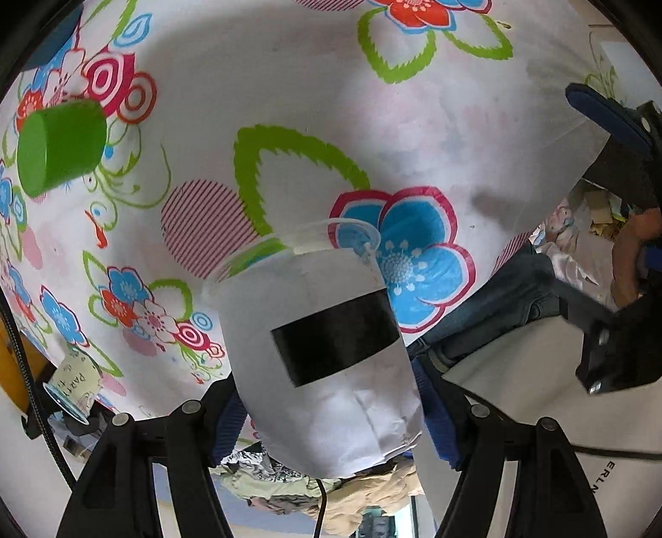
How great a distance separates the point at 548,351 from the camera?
0.704 feet

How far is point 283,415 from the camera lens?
0.07 m

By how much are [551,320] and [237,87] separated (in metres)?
0.40

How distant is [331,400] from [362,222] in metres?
0.08

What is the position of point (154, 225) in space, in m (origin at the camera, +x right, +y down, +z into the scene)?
(-0.100, -0.027, 0.123)

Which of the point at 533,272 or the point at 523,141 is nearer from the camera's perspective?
the point at 523,141

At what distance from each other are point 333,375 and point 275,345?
0.02 metres

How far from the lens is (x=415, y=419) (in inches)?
2.98

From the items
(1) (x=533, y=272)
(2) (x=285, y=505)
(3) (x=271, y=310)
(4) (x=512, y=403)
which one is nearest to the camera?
(3) (x=271, y=310)

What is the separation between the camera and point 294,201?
119 mm

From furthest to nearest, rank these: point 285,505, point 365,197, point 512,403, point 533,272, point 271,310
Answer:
point 285,505
point 533,272
point 512,403
point 365,197
point 271,310

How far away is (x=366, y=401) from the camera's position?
0.237ft

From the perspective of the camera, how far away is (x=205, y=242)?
12.9 centimetres

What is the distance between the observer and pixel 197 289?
0.15 meters

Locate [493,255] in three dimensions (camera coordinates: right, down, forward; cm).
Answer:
(9.3, -0.9, 12.9)

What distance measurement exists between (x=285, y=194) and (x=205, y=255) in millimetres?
57

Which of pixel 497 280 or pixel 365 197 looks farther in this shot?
pixel 497 280

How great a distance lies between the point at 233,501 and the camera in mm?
844

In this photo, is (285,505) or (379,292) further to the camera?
(285,505)

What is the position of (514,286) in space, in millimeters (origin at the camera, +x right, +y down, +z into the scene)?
(235, 18, 274)

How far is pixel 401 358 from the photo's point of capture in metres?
0.08

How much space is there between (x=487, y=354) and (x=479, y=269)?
215 millimetres

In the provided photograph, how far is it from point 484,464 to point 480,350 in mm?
303
